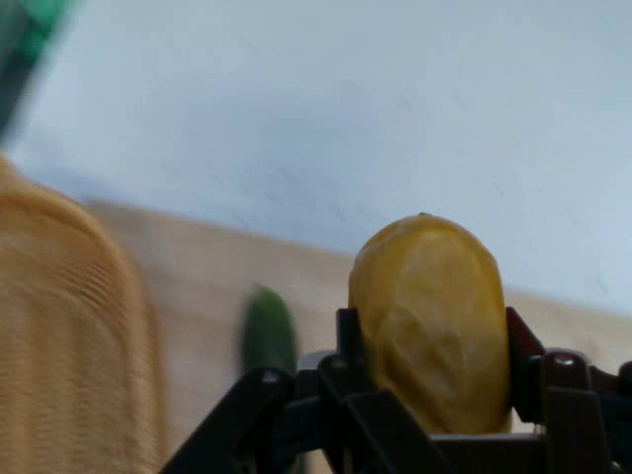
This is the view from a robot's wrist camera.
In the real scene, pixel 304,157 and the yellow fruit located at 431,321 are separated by 13.5 inches, point to point.
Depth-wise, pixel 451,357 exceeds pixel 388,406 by 1.6 inches.
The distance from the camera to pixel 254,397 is 4.8 inches.
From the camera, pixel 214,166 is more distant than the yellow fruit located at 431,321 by 13.2 inches.
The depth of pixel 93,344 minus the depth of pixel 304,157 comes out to -4.2 inches.
